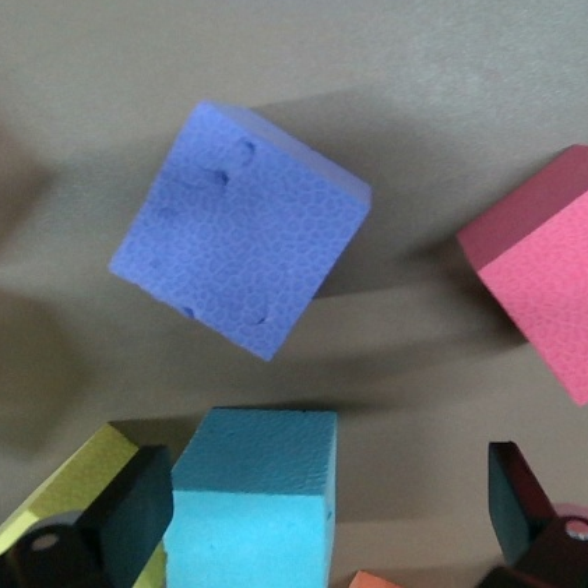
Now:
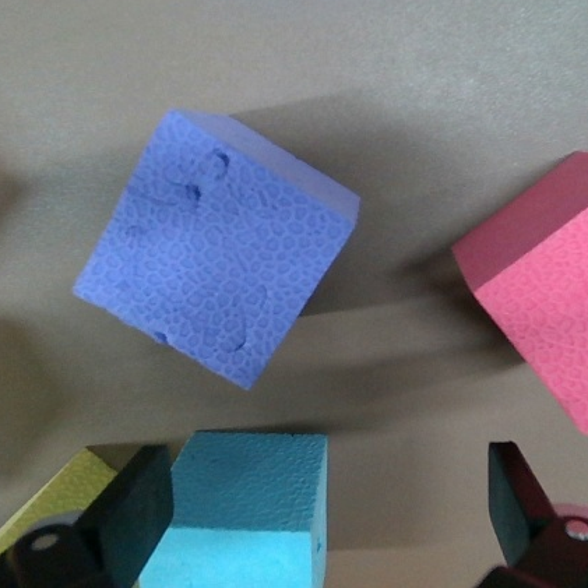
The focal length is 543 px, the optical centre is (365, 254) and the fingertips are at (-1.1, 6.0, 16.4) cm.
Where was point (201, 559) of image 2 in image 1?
[222, 521]
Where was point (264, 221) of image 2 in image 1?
[286, 204]
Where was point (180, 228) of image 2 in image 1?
[209, 210]
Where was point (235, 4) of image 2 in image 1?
[255, 4]
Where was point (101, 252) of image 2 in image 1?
[135, 232]
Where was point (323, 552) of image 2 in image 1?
[332, 521]
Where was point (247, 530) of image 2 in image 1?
[265, 494]
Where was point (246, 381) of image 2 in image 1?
[267, 353]
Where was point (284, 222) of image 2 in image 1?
[304, 206]
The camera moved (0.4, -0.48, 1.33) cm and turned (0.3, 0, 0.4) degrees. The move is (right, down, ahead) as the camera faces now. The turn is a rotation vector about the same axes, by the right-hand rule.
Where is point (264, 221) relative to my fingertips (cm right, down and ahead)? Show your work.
Same point in image 1: (286, 204)
Lens distortion: small
Corrected for the turn = (286, 204) rotated by (-0.3, 0, -0.4) degrees = (286, 207)
Disparity in x = 286 - 264 = 22 px
Pixels from centre = 286 - 365 = -79 px
Depth = (focal length * move right - pixels from centre * move ahead) / disparity = (543 * 0.4 - (-79) * 1.33) / 22 = (217.2 - (-105.07)) / 22 = 322.27 / 22 = 14.6 cm
Right of the camera = (x - centre x) * depth / focal length = (264 - 365) * 14.6 / 543 = -2.7 cm
Down from the camera = (y - centre y) * depth / focal length = (221 - 254) * 14.6 / 543 = -0.9 cm
From the fingertips = (right, down, depth) - fingertips = (-2.7, -0.9, 14.6) - (-1.1, 6.0, 16.4) = (-1.6, -6.9, -1.8) cm
Is that point where the fingertips would close? no
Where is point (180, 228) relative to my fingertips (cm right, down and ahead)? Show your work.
Same point in image 1: (209, 210)
Lens distortion: small
Corrected for the turn = (209, 210) rotated by (-0.3, 0, -0.4) degrees = (209, 214)
Disparity in x = 209 - 180 = 29 px
Pixels from centre = 209 - 365 = -156 px
Depth = (focal length * move right - pixels from centre * move ahead) / disparity = (543 * 0.4 - (-156) * 1.33) / 29 = (217.2 - (-207.48)) / 29 = 424.68 / 29 = 14.6 cm
Right of the camera = (x - centre x) * depth / focal length = (180 - 365) * 14.6 / 543 = -5.0 cm
Down from the camera = (y - centre y) * depth / focal length = (228 - 254) * 14.6 / 543 = -0.7 cm
From the fingertips = (right, down, depth) - fingertips = (-5.0, -0.7, 14.6) - (-1.1, 6.0, 16.4) = (-3.9, -6.7, -1.8) cm
Is that point where the fingertips would close? no
